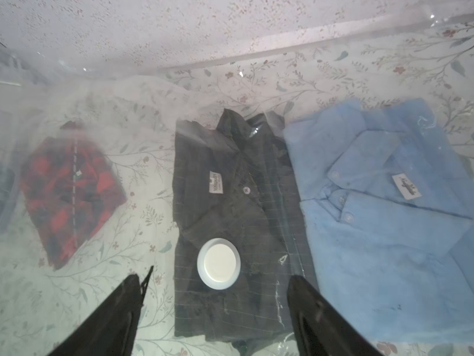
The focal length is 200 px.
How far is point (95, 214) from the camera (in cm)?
43.0
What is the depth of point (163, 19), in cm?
44.2
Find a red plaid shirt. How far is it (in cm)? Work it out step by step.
Pixel: (70, 187)
Endpoints: (33, 223), (102, 154)
Apparent span = √((102 − 33)² + (223 − 154)²) = 98 px
Actual span ≈ 22.4 cm
Distance from the camera = focal length × actual span ÷ apparent span = 200 × 22.4 ÷ 98 = 45.7 cm
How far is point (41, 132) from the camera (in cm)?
60.4
